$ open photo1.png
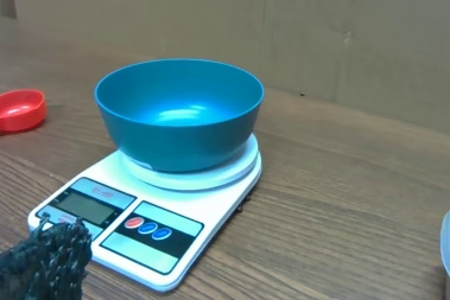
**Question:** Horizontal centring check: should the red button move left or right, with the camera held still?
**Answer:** right

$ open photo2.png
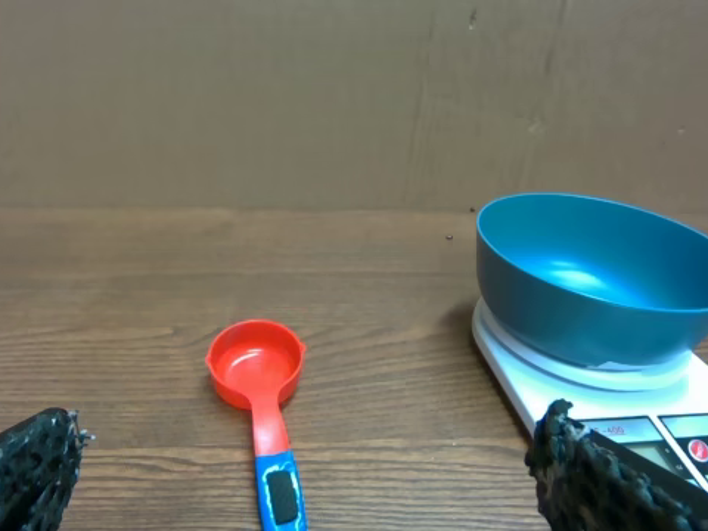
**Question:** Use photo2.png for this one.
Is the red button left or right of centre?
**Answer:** right

